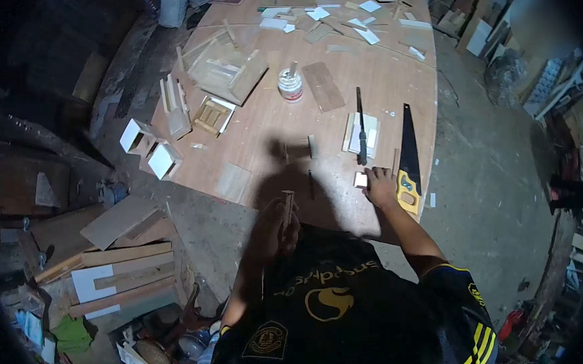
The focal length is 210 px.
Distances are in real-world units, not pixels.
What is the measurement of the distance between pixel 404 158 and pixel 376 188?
0.206 m

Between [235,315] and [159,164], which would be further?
[159,164]

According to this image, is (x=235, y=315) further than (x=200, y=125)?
No

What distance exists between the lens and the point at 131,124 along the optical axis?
1.923 feet

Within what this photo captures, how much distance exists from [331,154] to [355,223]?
0.828 ft

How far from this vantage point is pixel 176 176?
740 mm

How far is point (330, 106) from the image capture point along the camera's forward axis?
2.266 feet

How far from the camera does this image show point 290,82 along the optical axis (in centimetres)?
59.3

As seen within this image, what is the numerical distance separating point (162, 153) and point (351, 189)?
71.4 centimetres

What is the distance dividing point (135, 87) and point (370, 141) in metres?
2.604

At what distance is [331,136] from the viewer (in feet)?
2.286

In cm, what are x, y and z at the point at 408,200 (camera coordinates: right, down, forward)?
(42.3, 6.4, 65.6)

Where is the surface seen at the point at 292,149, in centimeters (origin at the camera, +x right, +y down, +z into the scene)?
(0.4, -11.5, 73.2)

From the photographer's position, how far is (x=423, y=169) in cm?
65.7

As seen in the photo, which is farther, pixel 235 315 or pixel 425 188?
pixel 425 188

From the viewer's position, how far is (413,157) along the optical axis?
0.665m

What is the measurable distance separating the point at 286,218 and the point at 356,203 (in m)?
0.408

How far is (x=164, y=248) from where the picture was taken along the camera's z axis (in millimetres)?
1439

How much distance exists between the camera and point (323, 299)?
0.290 m

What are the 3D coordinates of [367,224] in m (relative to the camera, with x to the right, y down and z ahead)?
(0.266, 0.149, 0.671)

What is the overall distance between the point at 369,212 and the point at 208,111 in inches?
27.30
